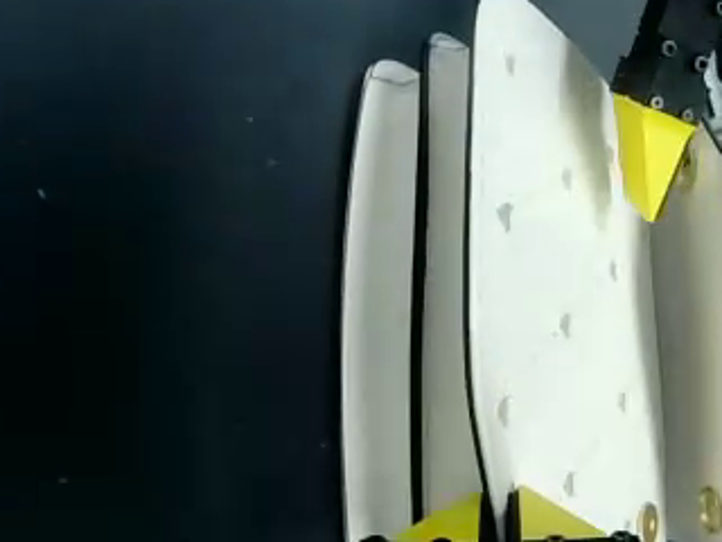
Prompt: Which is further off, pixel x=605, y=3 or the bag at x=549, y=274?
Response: Pixel x=605, y=3

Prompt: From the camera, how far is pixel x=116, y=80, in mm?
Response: 130 millimetres

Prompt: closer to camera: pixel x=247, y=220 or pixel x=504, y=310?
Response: Pixel x=504, y=310

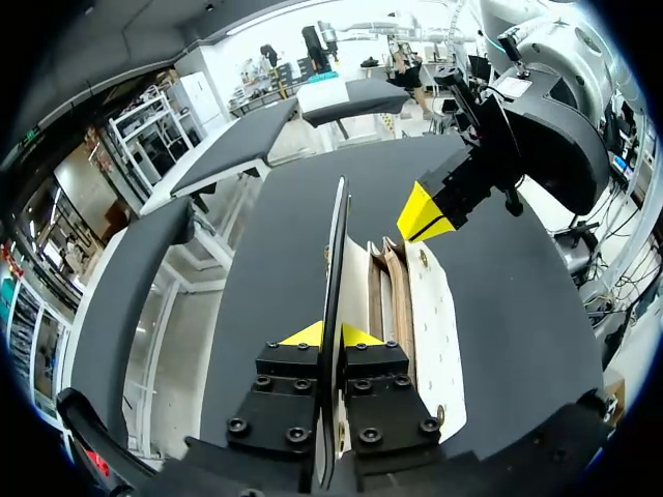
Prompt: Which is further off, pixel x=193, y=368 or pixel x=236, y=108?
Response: Pixel x=236, y=108

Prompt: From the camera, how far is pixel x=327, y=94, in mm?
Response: 1210 millimetres

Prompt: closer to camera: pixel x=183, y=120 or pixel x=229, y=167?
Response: Pixel x=229, y=167

